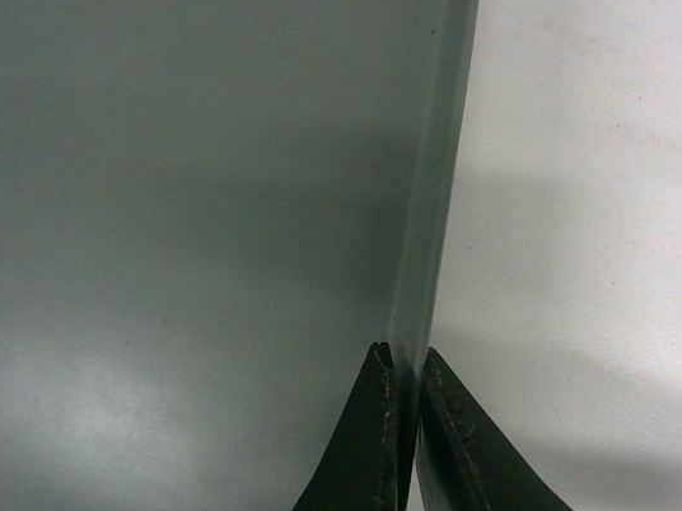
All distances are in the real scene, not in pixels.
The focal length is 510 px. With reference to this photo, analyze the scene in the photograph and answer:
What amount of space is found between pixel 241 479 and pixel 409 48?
10.5 centimetres

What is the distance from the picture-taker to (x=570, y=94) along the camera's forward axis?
15.0 cm

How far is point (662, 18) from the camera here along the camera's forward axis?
0.491 feet

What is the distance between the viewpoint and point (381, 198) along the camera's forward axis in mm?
117

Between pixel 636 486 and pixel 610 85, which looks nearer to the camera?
pixel 636 486

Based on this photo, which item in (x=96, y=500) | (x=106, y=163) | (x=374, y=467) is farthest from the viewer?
(x=106, y=163)

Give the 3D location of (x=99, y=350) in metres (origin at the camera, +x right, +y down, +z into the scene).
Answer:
(-0.054, 0.021, 0.115)

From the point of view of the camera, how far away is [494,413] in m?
0.132

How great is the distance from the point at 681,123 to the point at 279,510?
0.145m

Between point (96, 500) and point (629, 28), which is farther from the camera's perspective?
point (629, 28)

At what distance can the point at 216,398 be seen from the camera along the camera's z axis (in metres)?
0.111

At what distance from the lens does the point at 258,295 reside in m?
0.114

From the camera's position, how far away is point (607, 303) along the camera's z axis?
135 mm

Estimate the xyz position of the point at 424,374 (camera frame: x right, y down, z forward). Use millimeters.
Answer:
(14, 21, 88)

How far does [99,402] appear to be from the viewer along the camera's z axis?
4.42 inches

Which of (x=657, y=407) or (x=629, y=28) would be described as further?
(x=629, y=28)

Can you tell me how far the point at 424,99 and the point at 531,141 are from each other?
4.6 cm

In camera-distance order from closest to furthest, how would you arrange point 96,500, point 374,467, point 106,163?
1. point 374,467
2. point 96,500
3. point 106,163

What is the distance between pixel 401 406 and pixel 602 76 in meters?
0.118

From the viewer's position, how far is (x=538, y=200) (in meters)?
0.144

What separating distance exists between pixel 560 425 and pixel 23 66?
0.170m

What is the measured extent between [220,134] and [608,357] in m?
0.115

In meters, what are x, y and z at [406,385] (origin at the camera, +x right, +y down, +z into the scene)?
(0.012, 0.024, 0.094)
